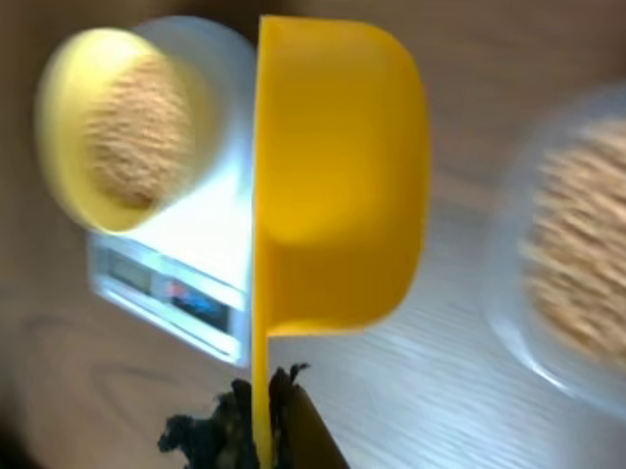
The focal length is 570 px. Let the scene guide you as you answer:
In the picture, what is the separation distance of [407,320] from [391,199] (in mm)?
250

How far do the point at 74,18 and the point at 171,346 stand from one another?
27.5cm

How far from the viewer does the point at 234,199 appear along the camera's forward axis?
34.5 centimetres

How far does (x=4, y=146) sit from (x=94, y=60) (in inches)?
9.45

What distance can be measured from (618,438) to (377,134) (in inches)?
10.42

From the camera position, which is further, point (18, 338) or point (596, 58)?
point (18, 338)

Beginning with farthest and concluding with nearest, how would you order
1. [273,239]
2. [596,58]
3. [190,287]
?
[190,287], [596,58], [273,239]

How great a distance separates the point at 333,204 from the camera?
0.091 metres

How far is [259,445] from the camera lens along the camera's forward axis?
7.7 centimetres

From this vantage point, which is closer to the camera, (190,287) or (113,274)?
(190,287)

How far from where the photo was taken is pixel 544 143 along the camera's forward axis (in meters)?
0.219

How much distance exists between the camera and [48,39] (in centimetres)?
45.7

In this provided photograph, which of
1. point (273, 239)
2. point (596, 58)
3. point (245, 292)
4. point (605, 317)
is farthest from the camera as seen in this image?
point (245, 292)

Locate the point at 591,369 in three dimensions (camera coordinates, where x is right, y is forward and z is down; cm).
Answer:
(10.6, 23.3, 5.2)

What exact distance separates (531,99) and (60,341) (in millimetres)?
446

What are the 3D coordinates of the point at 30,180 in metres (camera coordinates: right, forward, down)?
(-0.261, 0.500, -0.051)

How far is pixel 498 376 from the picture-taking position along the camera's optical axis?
315mm

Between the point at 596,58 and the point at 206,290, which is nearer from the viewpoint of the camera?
the point at 596,58

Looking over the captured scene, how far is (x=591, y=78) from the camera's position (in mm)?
271

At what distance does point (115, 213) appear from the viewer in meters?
0.346

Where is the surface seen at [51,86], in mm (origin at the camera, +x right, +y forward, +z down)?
(-162, 337, -92)

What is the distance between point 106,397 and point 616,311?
41.5 cm

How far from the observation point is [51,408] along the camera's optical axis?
1.785 ft
